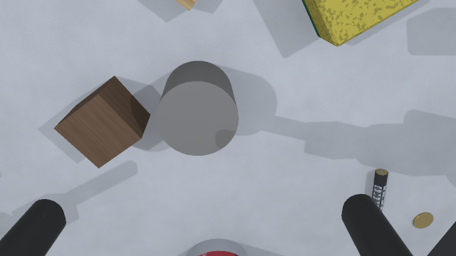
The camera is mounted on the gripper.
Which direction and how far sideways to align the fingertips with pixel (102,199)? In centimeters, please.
left by 10.1 cm
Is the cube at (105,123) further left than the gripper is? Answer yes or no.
yes
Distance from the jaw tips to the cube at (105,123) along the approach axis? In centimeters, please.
9.6 cm
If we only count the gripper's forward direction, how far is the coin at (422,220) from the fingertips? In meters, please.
0.156 m
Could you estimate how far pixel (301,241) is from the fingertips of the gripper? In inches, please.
9.3 in
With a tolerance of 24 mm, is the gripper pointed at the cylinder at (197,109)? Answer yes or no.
yes
